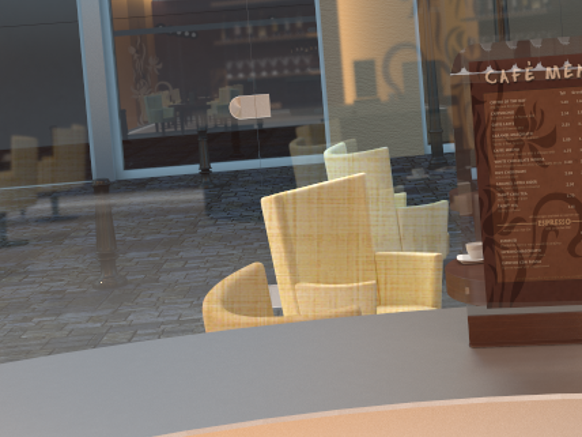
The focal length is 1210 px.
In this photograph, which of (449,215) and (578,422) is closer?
(578,422)

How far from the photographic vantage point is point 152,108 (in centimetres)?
633

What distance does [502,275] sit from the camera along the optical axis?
166 cm

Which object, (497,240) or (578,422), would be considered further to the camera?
(497,240)

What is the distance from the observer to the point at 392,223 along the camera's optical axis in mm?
6365

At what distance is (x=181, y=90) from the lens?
20.7 ft

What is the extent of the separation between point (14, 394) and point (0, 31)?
4913mm

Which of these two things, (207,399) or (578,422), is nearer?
(578,422)

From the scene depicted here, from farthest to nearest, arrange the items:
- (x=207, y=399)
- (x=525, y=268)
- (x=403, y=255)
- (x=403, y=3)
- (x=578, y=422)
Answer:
(x=403, y=3) → (x=403, y=255) → (x=525, y=268) → (x=207, y=399) → (x=578, y=422)

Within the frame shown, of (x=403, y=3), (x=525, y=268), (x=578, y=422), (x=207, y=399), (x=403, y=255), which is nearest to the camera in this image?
(x=578, y=422)

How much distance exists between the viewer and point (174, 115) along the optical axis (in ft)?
20.8

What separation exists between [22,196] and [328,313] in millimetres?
4251

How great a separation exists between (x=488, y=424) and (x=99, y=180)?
16.8 ft

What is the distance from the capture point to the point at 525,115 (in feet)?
5.30

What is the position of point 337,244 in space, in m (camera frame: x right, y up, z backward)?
(0.20, -0.11, -5.15)

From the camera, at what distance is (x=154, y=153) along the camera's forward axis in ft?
20.9

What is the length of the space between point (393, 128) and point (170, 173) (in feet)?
3.88

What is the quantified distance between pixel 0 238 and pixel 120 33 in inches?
48.2

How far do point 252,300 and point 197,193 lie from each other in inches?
134

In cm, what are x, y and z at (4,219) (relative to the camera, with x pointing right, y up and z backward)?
(-146, 0, -643)

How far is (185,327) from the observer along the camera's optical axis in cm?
647

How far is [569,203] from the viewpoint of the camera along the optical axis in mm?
1615

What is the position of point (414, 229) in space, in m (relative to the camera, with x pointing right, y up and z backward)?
(0.65, -0.06, -6.36)
